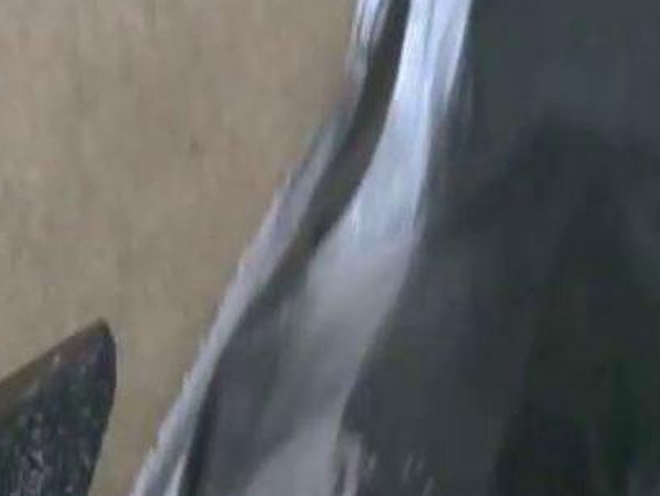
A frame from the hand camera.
(1) what depth is point [95, 252] at
No need to be exact.
Solution: ~462 mm
(2) what is distance of point [176, 2] to the camera
No need to be exact.
Solution: ~511 mm
(3) Taking depth into account, what's the distance between point [176, 2] and point [264, 107]? No need to be exact.
Solution: ~76 mm
(4) From the camera, how far is point [143, 292]? No need to be exact.
Solution: ~459 mm
(5) Quick one: depth of point [244, 141]? No need to be exact.
Solution: ~492 mm
